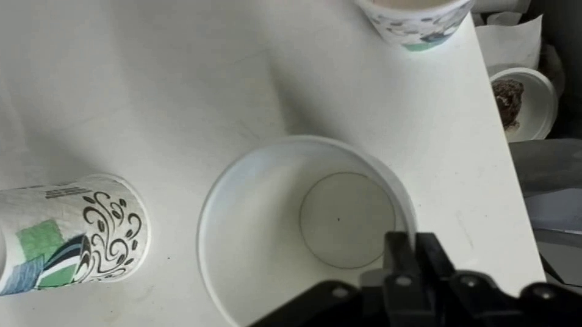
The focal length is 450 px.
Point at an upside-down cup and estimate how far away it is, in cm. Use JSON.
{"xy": [85, 235], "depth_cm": 29.9}
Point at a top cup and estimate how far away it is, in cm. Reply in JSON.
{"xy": [262, 243], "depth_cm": 23.1}
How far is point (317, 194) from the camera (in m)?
0.25
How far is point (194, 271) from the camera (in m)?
0.35
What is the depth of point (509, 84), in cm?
76.4
